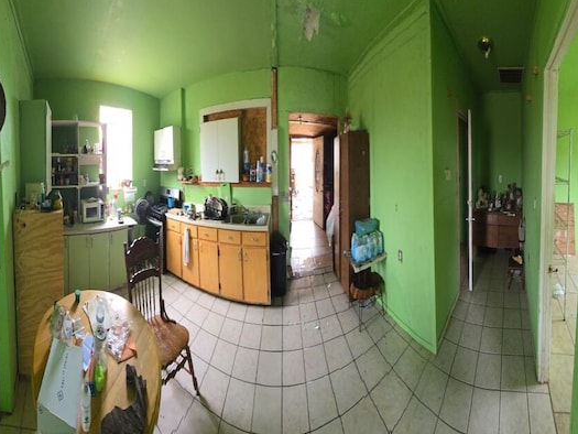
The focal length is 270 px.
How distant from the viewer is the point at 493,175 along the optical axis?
3.63m

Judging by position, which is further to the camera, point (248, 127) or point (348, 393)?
point (248, 127)

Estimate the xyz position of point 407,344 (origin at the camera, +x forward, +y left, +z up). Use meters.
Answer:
(1.32, -0.54, -0.58)

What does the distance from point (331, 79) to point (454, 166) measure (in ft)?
3.99

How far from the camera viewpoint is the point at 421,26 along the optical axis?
148 cm

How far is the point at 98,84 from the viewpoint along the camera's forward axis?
113 inches

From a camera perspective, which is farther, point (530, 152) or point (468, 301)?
point (530, 152)

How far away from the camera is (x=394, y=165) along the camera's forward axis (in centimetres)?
183

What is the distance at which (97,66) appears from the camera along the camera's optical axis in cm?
245

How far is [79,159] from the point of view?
2.69m

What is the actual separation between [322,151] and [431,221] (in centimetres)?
302

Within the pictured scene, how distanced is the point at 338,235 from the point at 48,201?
2.19 m

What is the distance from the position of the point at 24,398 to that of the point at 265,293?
1554mm

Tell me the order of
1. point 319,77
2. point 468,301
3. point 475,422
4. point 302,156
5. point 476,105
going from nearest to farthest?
point 475,422 < point 468,301 < point 319,77 < point 476,105 < point 302,156

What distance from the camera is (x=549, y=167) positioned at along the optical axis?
1.60 m

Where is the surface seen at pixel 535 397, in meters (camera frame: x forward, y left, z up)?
(1.30, -1.07, -0.79)

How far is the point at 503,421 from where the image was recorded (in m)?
1.05

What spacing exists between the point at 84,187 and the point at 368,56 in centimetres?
313

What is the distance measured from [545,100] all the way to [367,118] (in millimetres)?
973

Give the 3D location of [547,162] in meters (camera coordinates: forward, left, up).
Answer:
(1.60, -1.43, 0.31)

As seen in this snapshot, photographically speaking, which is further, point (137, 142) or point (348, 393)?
point (137, 142)

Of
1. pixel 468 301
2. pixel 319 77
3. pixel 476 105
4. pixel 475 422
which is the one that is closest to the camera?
pixel 475 422

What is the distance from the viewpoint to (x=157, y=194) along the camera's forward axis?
3.55m
